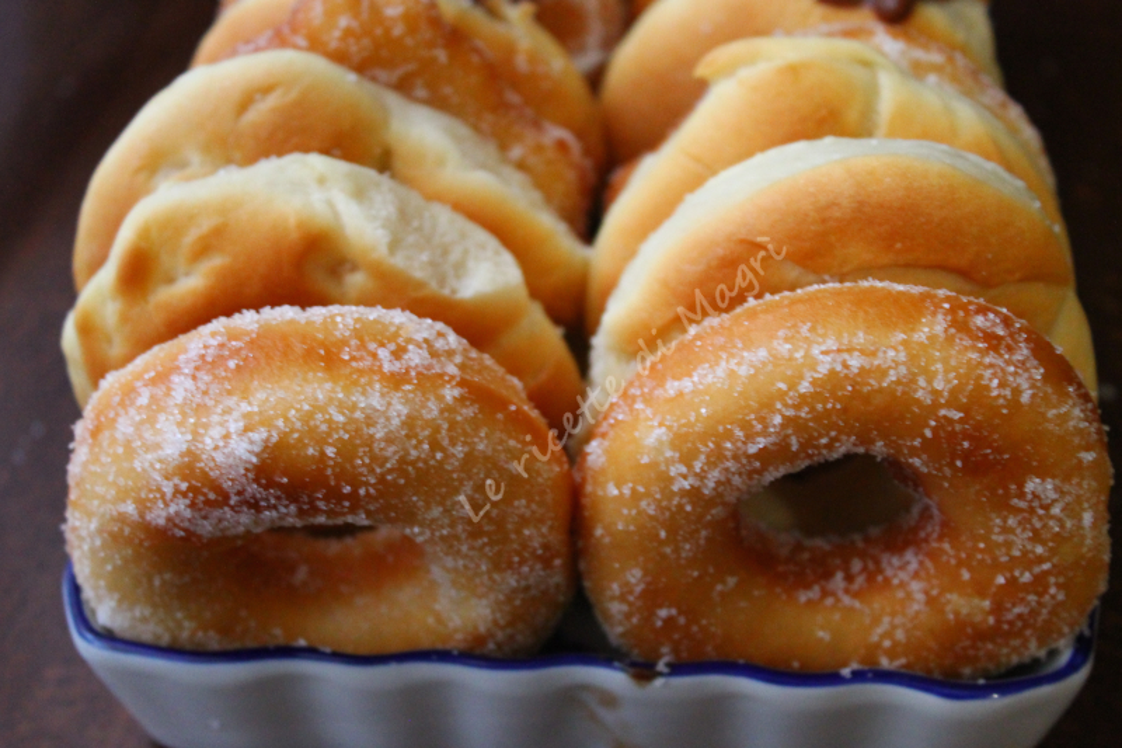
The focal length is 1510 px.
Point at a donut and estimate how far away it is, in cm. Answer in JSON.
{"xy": [818, 410], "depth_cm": 23.2}
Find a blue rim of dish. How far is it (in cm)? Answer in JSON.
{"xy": [602, 661], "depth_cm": 24.9}
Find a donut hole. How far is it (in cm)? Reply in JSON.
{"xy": [835, 500], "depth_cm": 27.1}
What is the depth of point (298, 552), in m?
0.26
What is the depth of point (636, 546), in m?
0.25
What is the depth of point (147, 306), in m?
0.25
